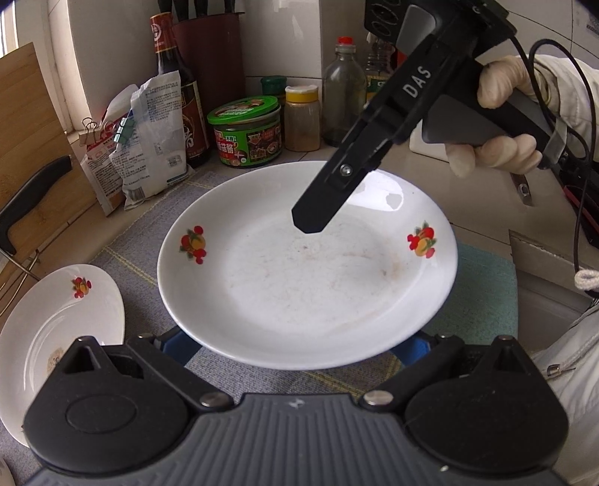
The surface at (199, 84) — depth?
33.5 cm
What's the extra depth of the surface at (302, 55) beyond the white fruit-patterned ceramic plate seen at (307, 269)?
18.5 cm
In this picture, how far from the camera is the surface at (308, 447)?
4.5 cm
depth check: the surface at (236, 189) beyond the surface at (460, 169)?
Yes
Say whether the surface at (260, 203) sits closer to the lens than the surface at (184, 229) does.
No
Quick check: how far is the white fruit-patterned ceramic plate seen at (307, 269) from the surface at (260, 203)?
7.1 cm
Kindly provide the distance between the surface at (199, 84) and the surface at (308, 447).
42.7 cm
